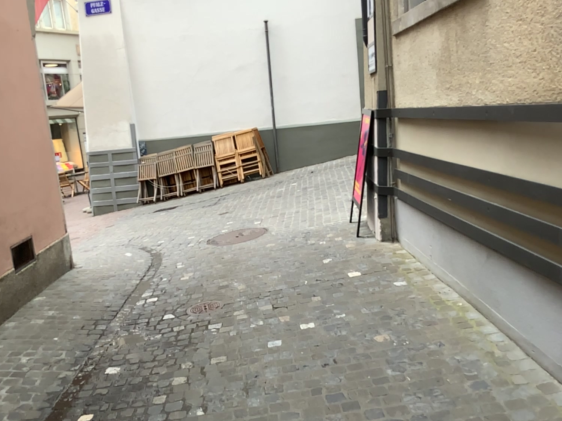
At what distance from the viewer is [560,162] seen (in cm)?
270

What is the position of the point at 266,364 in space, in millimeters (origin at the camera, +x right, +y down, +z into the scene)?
(-88, 914, 3543)

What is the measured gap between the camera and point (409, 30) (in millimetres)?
4676

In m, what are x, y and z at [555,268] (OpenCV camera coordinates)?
(1.25, 0.27, 2.79)

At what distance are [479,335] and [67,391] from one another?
7.98 feet

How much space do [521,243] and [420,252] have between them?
184 centimetres

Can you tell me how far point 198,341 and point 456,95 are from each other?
2350 millimetres

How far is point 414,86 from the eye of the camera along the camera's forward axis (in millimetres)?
4651

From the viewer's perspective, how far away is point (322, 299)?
4456mm

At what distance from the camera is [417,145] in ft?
15.5

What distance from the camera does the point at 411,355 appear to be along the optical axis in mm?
3334

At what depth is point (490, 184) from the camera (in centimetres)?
344

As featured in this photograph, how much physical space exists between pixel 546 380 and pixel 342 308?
158 cm

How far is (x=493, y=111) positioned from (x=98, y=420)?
2669 mm

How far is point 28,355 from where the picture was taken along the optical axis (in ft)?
13.3

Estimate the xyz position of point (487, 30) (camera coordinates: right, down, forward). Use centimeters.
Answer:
(112, -98, 331)

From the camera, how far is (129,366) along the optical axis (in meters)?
3.79
